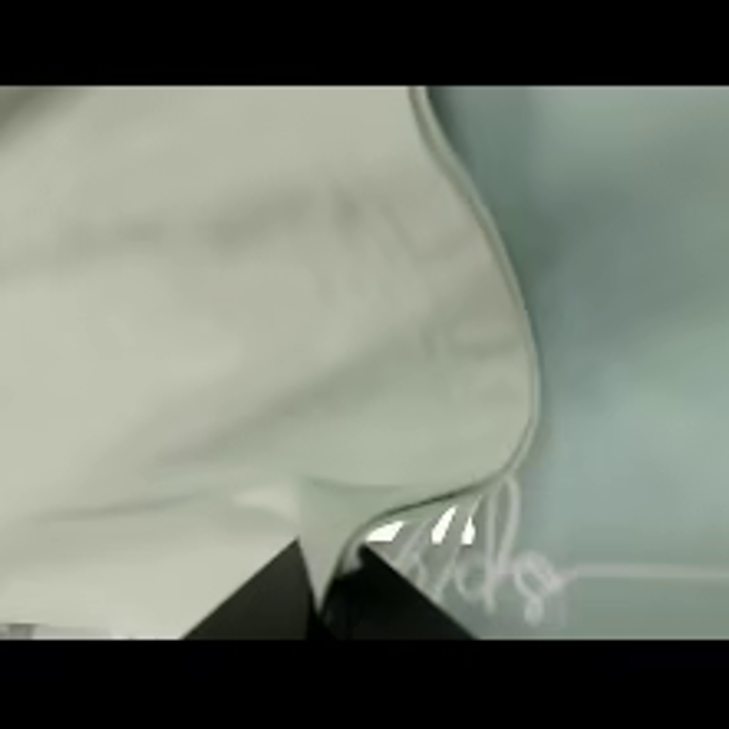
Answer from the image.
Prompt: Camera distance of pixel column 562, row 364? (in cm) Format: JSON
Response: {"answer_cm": 17.5}

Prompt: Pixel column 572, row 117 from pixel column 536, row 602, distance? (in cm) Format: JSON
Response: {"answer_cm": 13.3}

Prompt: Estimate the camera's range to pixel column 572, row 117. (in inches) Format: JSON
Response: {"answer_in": 5.8}

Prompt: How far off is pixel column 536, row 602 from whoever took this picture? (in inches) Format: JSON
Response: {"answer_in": 8.5}

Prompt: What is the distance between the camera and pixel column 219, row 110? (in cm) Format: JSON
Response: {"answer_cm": 18.0}

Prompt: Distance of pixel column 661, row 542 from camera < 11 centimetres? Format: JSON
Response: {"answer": false}

